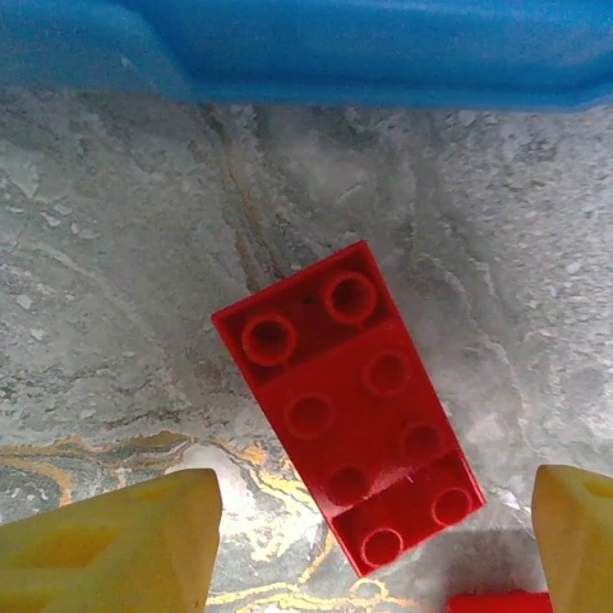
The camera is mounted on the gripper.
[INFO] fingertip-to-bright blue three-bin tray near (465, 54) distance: 2.9 in.
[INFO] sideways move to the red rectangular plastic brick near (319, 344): Left: 0.4 in.
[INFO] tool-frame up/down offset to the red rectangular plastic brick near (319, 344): Up: 1.0 in.
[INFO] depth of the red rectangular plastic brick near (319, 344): 3.7 in.
